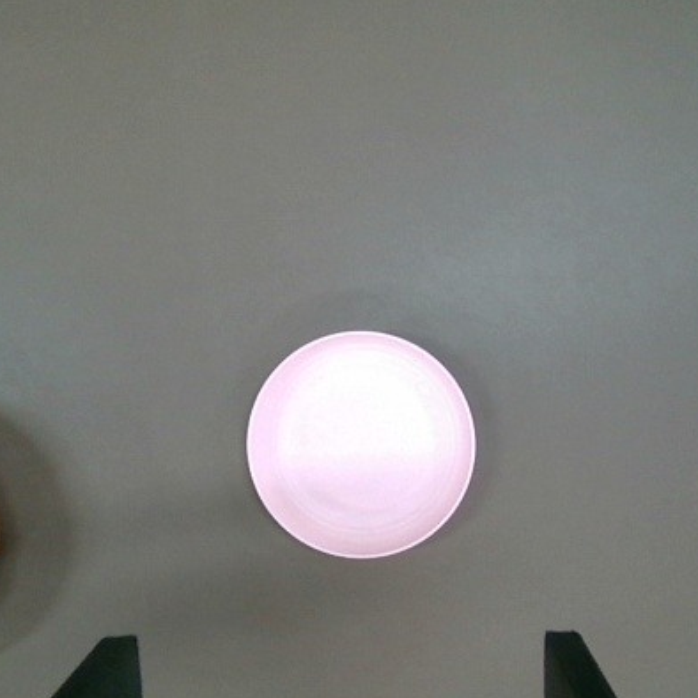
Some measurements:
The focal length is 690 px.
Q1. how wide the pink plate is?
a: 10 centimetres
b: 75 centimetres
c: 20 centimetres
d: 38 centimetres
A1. c

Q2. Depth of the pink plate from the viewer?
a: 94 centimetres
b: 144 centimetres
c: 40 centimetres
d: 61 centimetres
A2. d

